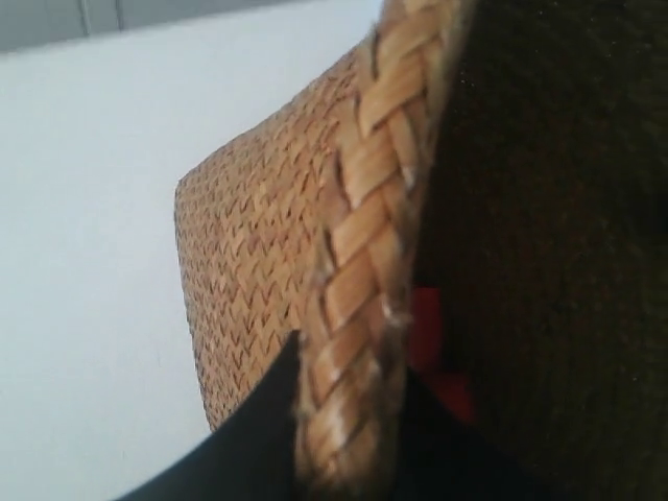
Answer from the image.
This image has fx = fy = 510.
(1) What depth would a depth sensor at the camera report for the spot at (x=262, y=30) in millimetres? Tell me briefly.
Solution: The estimated depth of the spot at (x=262, y=30) from the camera is 714 mm.
(2) What depth would a depth sensor at the camera report for the spot at (x=40, y=336) in millimetres? Tell me briefly.
Solution: The estimated depth of the spot at (x=40, y=336) from the camera is 419 mm.
(3) What depth would a depth sensor at the camera report for the spot at (x=64, y=450) in millimetres? Tell me briefly.
Solution: The estimated depth of the spot at (x=64, y=450) from the camera is 374 mm.
(4) What depth would a depth sensor at the camera report for the spot at (x=126, y=435) in millimetres? Tell me briefly.
Solution: The estimated depth of the spot at (x=126, y=435) from the camera is 386 mm.
(5) What depth would a depth sensor at the camera report for the spot at (x=98, y=92) in millimetres? Tell me briefly.
Solution: The estimated depth of the spot at (x=98, y=92) from the camera is 591 mm.
(6) What depth would a depth sensor at the camera report for the spot at (x=204, y=474) in millimetres? Tell me briefly.
Solution: The estimated depth of the spot at (x=204, y=474) from the camera is 64 mm.
(7) How far is the spot at (x=262, y=30) away from the spot at (x=40, y=336) in millimetres? Tell me briefly.
Solution: Straight-line distance, the spot at (x=262, y=30) to the spot at (x=40, y=336): 486 mm.
(8) From the camera, how far is the spot at (x=424, y=453) in millimetres? Tell me briefly.
Solution: From the viewpoint of this photo, the spot at (x=424, y=453) is 69 mm away.
